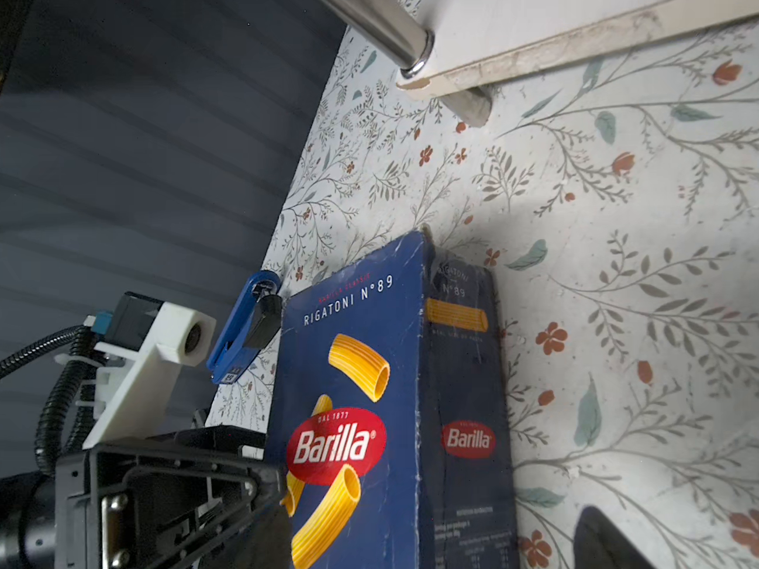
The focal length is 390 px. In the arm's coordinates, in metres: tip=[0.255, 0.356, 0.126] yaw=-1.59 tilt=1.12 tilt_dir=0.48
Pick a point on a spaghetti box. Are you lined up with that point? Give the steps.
Spaghetti box: at (387, 421)
Spot straight below the gripper: (612, 517)
Offset right in the picture ≈ -0.065 m
Offset up in the picture ≈ 0.038 m
Picture right, in the arm's axes = (cos(yaw), sin(yaw)) = (cos(-1.59), sin(-1.59)) = (-0.019, -1.000)
Picture up, in the arm's axes = (-sin(yaw), cos(yaw)) = (1.000, -0.019)
Move = offset right × picture right + offset up × picture up = -0.065 × (-0.019, -1.000) + 0.038 × (1.000, -0.019) = (0.039, 0.064) m
New position = tip + move = (0.255, 0.356) + (0.039, 0.064) = (0.294, 0.420) m
Length of the move = √(0.039² + 0.064²) = 0.075 m
Lined up (within 0.02 m)? 0.075 ≥ 0.02, so no
